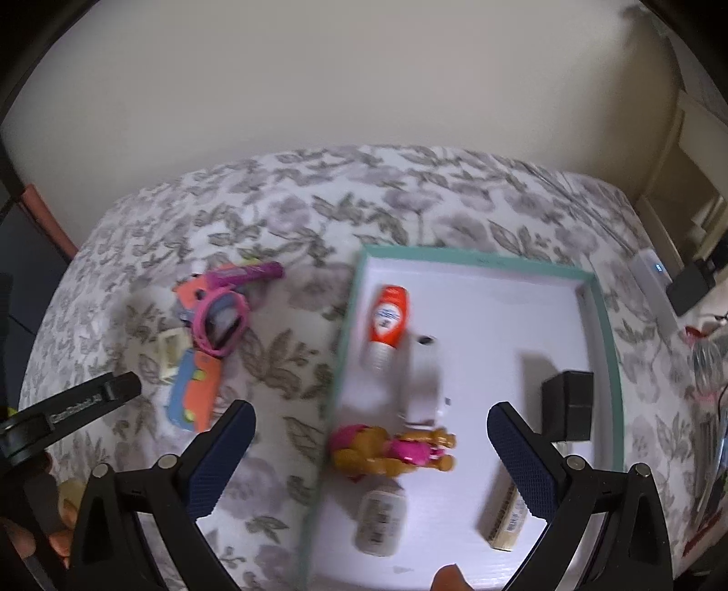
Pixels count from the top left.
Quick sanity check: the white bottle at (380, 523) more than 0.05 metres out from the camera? Yes
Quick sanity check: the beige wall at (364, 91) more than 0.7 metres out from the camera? No
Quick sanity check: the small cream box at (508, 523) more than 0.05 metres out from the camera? Yes
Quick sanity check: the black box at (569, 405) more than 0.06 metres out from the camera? Yes
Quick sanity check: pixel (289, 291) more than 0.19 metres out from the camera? Yes
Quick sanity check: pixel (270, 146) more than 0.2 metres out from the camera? Yes
